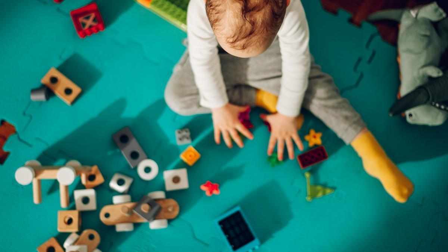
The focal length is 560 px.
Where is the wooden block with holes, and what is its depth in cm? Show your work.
Location: (61, 86)
Edges: (46, 73), (75, 98)
Size in pixels = √((75 − 46)² + (98 − 73)²) = 38 px
Actual size ≈ 7.2 cm
Distance from the camera = focal length × actual size ÷ size in pixels = 560 × 7.2 ÷ 38 = 106.1 cm
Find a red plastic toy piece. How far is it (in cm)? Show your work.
Location: (312, 156)
Edges: (298, 162), (326, 151)
Size in pixels = √((326 − 298)² + (162 − 151)²) = 30 px
Actual size ≈ 5.6 cm
Distance from the camera = focal length × actual size ÷ size in pixels = 560 × 5.6 ÷ 30 = 104.5 cm
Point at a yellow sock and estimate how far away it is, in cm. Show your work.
Location: (382, 167)
Edges: (358, 136), (407, 199)
Size in pixels = √((407 − 358)² + (199 − 136)²) = 80 px
Actual size ≈ 14.6 cm
Distance from the camera = focal length × actual size ÷ size in pixels = 560 × 14.6 ÷ 80 = 102.2 cm
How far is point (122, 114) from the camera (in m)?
1.08
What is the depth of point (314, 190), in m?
1.06
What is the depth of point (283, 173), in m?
1.07
